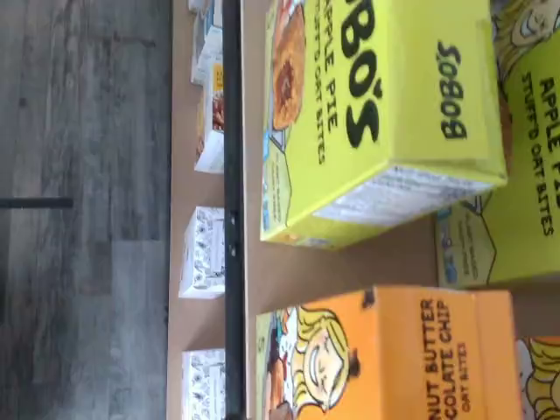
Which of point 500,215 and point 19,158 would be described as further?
point 19,158

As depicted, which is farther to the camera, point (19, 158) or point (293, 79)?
point (19, 158)

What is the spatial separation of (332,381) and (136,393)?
33.00 inches

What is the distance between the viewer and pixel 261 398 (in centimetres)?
27.0

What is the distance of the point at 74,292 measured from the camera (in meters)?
0.95

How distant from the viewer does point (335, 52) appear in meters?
0.23

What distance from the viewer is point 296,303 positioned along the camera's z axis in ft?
1.01

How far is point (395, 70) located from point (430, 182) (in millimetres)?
42

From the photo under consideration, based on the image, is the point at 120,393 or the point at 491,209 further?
the point at 120,393

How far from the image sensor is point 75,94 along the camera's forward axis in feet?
3.40

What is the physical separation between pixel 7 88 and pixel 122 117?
0.21 meters

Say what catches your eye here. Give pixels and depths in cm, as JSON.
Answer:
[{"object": "orange box", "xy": [394, 359], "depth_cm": 15.9}]

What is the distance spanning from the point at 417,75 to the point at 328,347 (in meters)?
0.10

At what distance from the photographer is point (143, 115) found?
1064 millimetres

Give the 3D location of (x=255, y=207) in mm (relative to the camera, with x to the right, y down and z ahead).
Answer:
(-19, -7, 317)

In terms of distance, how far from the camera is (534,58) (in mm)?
273

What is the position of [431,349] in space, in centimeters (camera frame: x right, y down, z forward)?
(4.5, 4.0, 16.4)

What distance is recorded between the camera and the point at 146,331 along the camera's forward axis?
967 mm
